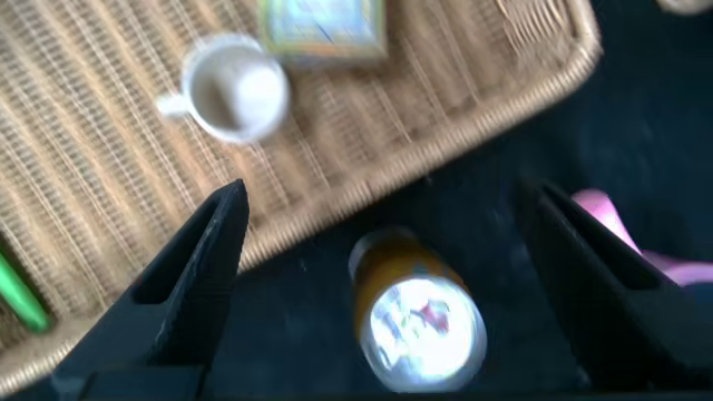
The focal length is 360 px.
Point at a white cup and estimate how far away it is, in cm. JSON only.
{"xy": [234, 96], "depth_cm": 21.6}
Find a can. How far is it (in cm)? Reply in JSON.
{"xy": [421, 335], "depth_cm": 17.6}
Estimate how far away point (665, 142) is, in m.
0.249
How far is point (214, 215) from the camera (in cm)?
10.1
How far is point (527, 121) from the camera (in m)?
0.245
